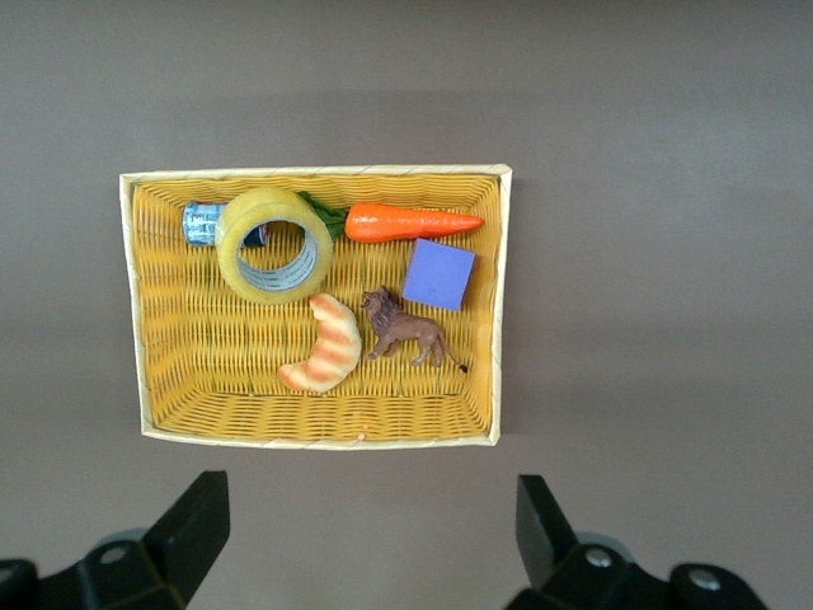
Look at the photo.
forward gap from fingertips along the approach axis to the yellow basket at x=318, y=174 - 13.5 in.
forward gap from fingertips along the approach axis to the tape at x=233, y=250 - 12.4 in.
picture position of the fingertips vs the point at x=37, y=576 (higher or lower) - Higher.
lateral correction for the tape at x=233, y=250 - Left.
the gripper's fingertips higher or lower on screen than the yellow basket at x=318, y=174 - Lower.
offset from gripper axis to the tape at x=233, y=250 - 6.0 in to the left; 3.0 in up.
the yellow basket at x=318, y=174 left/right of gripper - Left.
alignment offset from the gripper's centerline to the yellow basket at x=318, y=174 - 3.0 in to the left; 6.0 in up.
